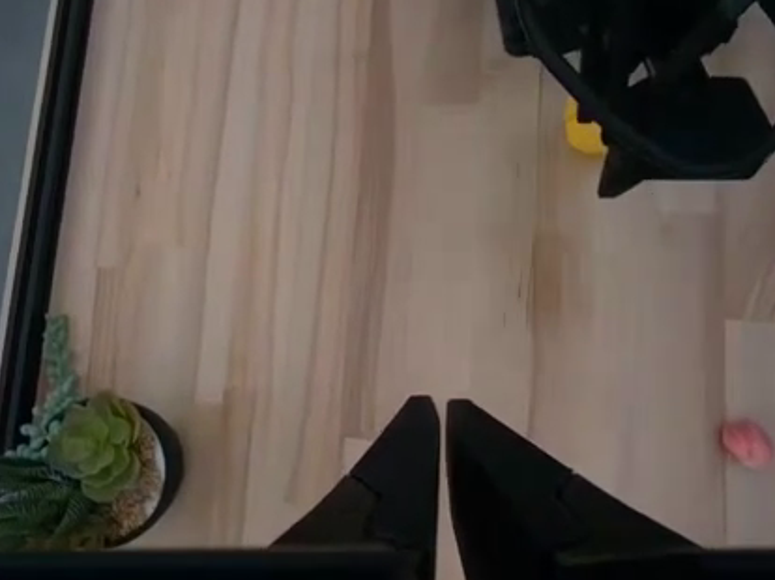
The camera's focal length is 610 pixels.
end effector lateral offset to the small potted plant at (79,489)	21.0 centimetres to the left
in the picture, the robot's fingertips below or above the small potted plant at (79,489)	above
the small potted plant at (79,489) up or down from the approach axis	down
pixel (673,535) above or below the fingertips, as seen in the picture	below
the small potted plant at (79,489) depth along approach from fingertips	23.5 centimetres
